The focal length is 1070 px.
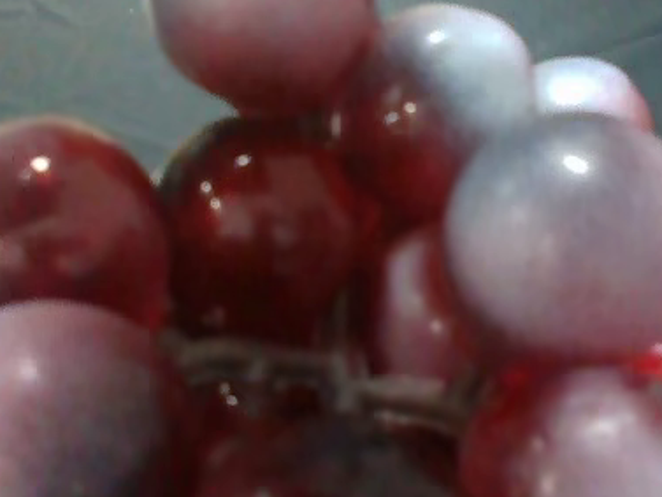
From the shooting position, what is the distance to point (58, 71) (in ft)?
1.766

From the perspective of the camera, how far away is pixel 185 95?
51.9 cm

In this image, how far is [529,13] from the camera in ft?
1.740

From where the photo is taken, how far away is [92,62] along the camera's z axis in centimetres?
54.1
